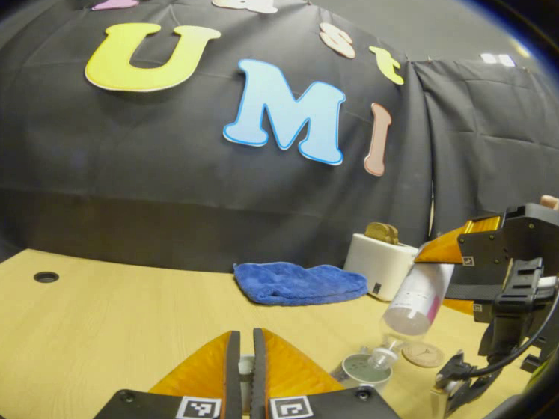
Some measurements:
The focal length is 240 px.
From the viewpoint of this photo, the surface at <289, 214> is 67.3 cm away.
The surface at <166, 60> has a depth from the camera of 45.3 cm.
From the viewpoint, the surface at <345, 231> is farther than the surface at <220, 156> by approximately 20.5 cm.
